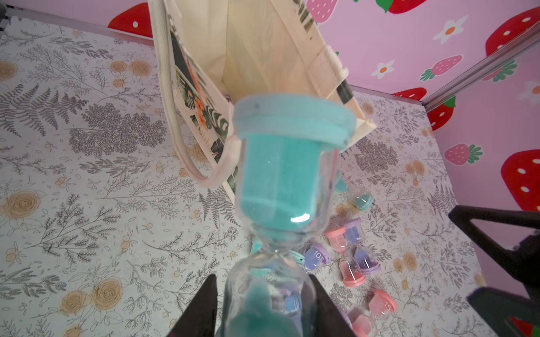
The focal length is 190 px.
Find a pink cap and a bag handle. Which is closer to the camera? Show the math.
Pink cap: at (330, 233), depth ~ 37.8 cm
Bag handle: at (158, 14), depth ~ 18.8 cm
Compare the depths: 18.8 < 37.8
Closer to the camera: bag handle
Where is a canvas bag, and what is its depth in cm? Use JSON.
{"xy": [235, 49], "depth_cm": 33.5}
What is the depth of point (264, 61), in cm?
27.4
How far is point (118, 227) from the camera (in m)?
0.309
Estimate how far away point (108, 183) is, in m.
0.325
